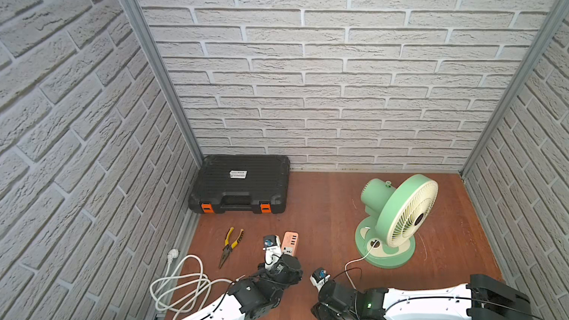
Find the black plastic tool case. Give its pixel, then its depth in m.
(257, 182), 1.103 m
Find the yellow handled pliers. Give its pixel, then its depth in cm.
(228, 247), 97.7 cm
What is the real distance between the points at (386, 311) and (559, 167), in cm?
65.7
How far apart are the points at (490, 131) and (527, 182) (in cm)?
26.4
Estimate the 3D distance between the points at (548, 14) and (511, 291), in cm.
81.8
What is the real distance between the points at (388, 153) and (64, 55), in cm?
104.7
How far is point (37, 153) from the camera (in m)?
0.517
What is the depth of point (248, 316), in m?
0.563
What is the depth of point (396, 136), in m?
1.125
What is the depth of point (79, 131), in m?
0.607
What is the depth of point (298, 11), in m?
0.779
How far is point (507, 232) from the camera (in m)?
0.993
